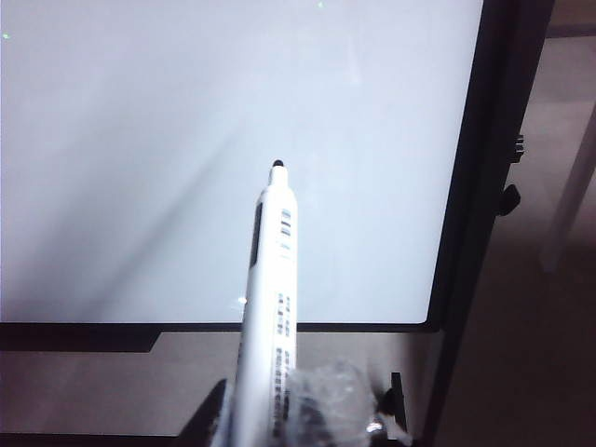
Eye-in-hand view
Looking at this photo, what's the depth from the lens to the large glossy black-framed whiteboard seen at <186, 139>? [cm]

33.9 centimeters.

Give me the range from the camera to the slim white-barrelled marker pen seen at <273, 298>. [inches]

4.5 inches.

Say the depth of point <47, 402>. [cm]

122.7 centimeters.

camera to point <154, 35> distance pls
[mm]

287 millimeters.

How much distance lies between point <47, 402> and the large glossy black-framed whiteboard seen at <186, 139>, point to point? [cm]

124.7 centimeters.

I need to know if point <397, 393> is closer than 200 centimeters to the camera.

Yes.

